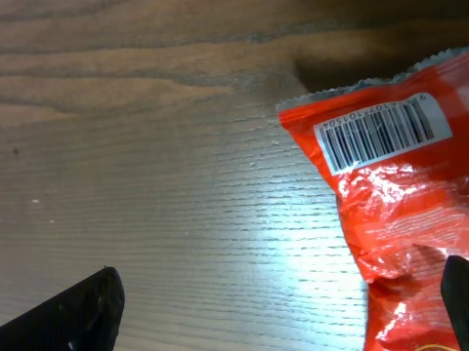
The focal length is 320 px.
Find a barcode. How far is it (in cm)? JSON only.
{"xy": [391, 128], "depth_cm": 11.3}
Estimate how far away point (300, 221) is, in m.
0.170
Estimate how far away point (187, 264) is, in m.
0.200
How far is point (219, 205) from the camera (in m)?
0.180
